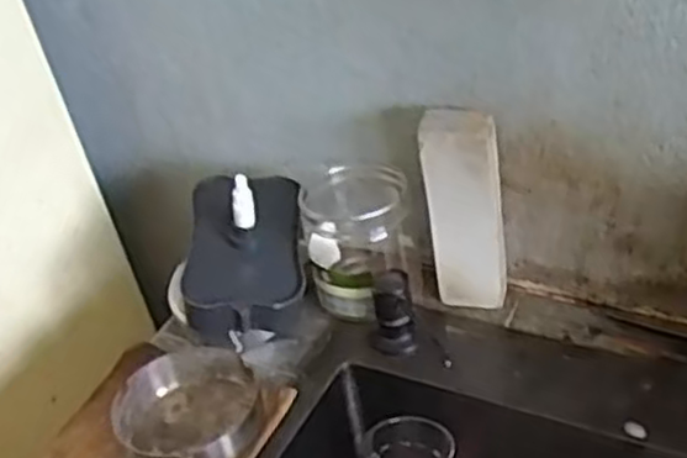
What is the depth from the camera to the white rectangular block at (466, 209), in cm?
67.4
